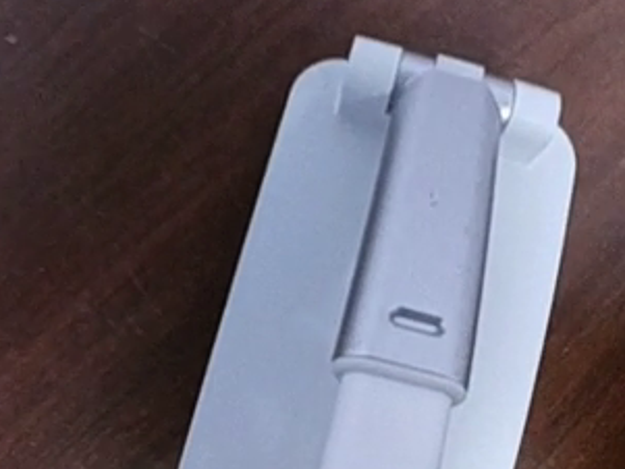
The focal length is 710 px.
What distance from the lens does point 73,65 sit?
15.8 cm

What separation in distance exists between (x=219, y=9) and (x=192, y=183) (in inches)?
1.67

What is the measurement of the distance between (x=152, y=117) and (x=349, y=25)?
0.052 m

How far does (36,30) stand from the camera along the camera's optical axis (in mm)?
157

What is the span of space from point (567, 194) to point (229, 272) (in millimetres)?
79

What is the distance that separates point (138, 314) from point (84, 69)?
0.059m

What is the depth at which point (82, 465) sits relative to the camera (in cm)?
15.5

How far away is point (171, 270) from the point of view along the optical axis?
15.8cm

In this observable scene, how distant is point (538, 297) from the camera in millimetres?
150

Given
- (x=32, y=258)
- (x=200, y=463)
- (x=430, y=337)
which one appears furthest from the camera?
(x=32, y=258)

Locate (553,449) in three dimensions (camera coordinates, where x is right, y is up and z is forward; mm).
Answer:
(60, -54, 164)

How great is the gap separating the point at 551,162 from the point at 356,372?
82 mm

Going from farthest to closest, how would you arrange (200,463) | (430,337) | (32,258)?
(32,258), (200,463), (430,337)

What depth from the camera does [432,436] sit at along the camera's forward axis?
93 millimetres

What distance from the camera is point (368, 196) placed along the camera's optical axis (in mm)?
146

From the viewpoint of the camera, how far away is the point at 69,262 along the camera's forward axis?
15.6 cm

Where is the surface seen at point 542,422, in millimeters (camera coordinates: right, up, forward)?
(57, -46, 164)

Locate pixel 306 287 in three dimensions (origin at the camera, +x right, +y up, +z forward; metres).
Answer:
(-0.001, -0.011, 0.144)

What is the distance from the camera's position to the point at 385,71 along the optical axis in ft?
0.438

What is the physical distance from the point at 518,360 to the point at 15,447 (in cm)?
11.8

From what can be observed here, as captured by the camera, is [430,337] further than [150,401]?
No

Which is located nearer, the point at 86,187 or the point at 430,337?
the point at 430,337

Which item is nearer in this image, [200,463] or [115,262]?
[200,463]
